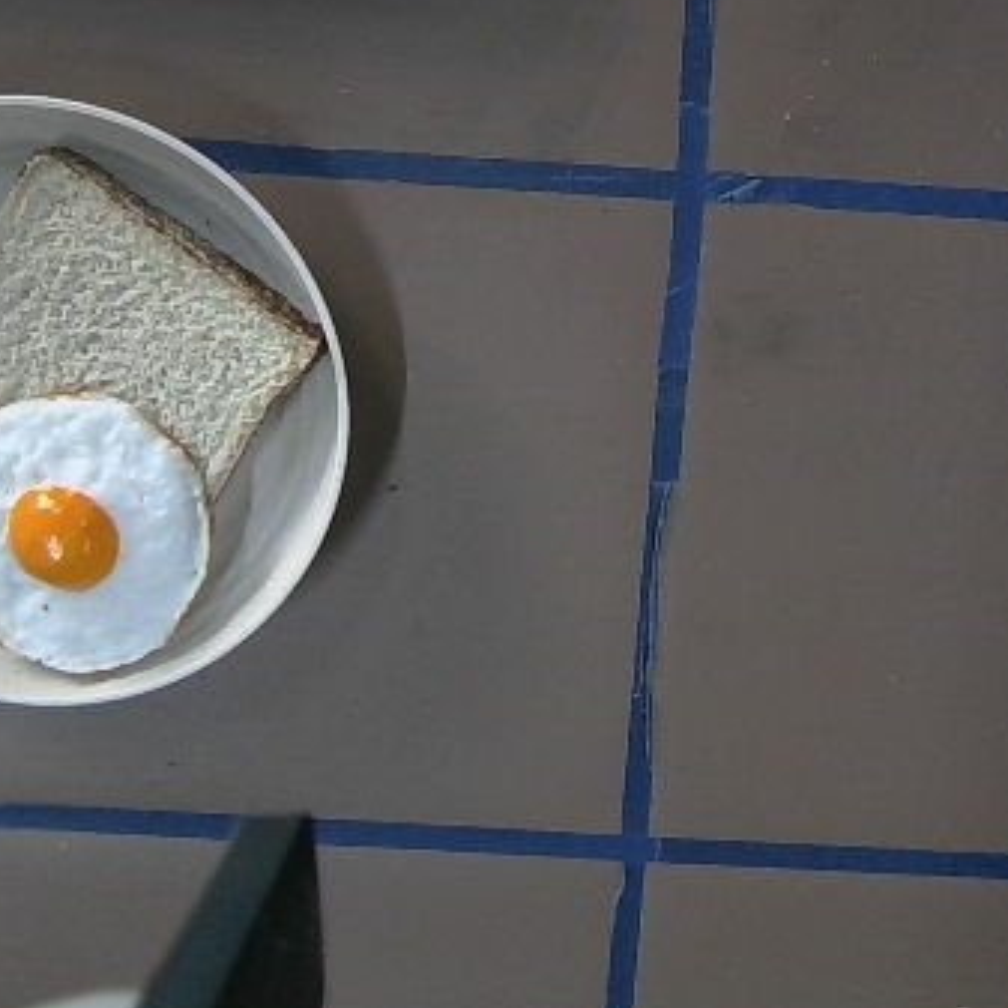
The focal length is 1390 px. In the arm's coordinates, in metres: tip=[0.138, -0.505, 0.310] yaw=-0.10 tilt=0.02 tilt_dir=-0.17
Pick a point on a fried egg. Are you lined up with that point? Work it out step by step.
Fried egg: at (67, 512)
Where the gripper would land: (643, 401)
Offset right in the image: about -0.185 m
Offset up in the image: about -0.027 m
Image right, in the arm's axes = (cos(yaw), sin(yaw)) = (cos(-0.10), sin(-0.10)) = (0.995, -0.100)
Image up, in the arm's axes = (-sin(yaw), cos(yaw)) = (0.100, 0.995)
Move = offset right * image right + offset up * image up = -0.185 * (0.995, -0.100) + (-0.027) * (0.100, 0.995) = (-0.187, -0.008) m
Goal = tip + move = (0.138, -0.505) + (-0.187, -0.008) = (-0.049, -0.513) m
Length of the move = sqrt((-0.187)^2 + (-0.008)^2) = 0.187 m
Lined up (within 0.02 m)? 0.187 >= 0.02, so no
